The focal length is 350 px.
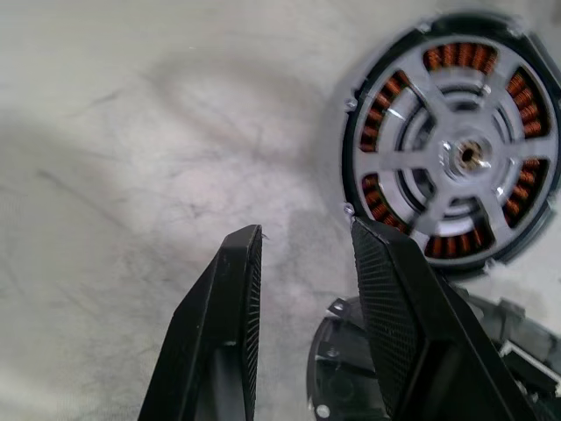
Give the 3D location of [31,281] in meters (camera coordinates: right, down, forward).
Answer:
(-0.103, 0.030, 0.143)

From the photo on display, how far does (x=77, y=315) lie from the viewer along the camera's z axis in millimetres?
147

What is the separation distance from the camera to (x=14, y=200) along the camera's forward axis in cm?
13.7

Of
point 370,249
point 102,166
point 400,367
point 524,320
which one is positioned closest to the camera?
point 400,367

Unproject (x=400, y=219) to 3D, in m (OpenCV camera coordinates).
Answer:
(0.049, 0.004, 0.134)

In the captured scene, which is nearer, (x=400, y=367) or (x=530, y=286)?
(x=400, y=367)

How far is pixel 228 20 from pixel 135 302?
12.5 centimetres

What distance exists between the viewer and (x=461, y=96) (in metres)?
0.13

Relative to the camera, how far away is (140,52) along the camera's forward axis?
13.4cm

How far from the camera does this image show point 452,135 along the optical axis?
0.418 feet

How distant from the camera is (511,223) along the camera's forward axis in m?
0.13

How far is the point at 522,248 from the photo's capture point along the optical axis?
0.442ft

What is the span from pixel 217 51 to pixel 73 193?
0.08 meters

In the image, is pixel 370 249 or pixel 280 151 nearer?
pixel 370 249

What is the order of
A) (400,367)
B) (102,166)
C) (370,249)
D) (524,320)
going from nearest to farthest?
(400,367), (370,249), (524,320), (102,166)

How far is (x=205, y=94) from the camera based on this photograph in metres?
0.14

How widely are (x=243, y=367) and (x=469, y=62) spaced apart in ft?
0.43

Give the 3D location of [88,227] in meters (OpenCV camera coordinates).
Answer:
(-0.078, 0.008, 0.143)

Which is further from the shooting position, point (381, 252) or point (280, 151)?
point (280, 151)

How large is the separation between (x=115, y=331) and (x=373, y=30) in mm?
172

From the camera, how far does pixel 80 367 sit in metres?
0.15

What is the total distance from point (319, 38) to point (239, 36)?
33mm

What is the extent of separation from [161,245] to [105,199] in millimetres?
30
